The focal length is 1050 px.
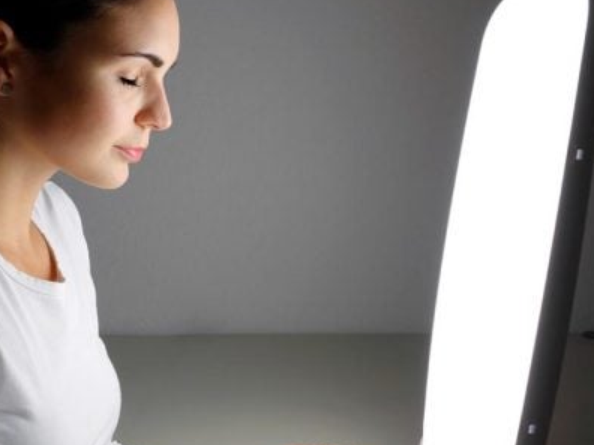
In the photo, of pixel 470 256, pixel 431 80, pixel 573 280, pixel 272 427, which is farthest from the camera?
pixel 431 80

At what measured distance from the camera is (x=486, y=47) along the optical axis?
839 millimetres

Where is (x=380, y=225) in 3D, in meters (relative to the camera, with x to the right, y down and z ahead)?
(0.11, 0.00, 1.43)

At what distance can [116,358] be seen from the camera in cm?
137

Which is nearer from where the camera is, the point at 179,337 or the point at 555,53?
the point at 555,53

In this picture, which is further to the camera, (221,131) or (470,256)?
(221,131)

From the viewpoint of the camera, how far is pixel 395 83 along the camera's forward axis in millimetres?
1371

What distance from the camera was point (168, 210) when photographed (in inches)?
55.5

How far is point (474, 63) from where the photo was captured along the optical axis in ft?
4.47

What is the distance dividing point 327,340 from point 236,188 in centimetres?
25

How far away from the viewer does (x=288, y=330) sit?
147 centimetres

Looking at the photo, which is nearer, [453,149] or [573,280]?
[573,280]

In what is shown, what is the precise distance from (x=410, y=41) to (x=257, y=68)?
0.20 m

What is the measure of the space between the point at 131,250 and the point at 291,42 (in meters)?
0.35

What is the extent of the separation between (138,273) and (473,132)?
2.35 ft

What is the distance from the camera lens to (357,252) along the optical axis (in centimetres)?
144

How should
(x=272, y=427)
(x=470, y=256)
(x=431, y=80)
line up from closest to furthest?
(x=470, y=256) < (x=272, y=427) < (x=431, y=80)

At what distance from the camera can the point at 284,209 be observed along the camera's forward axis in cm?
142

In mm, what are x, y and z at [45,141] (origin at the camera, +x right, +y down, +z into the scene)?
(-196, -63, 817)

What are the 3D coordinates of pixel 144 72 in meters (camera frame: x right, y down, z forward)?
(-0.12, -0.12, 0.82)

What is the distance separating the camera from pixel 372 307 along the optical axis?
1.47 metres

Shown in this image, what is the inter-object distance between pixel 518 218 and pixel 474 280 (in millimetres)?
89

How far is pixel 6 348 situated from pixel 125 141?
186mm
